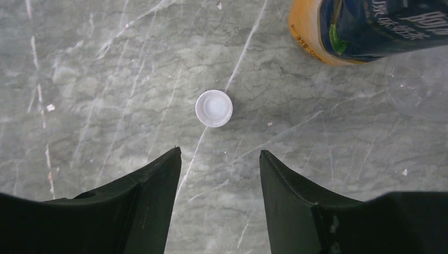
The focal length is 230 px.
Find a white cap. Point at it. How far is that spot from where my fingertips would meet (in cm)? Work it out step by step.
Where the fingertips would meet: at (219, 154), depth ≈ 14.9 cm
White cap: at (213, 102), depth ≈ 19.8 cm
Ahead = object depth - fingertip depth = 19.8 - 14.9 = 4.9 cm
Right of the fingertips ≈ -0.7 cm
Down from the fingertips ≈ -3.8 cm
Straight-line distance = √(ahead² + right² + down²) = √(4.9² + (-0.7)² + (-3.8)²) = 6.2 cm
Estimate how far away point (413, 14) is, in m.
0.068
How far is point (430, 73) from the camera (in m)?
0.191
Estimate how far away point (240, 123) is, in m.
0.207
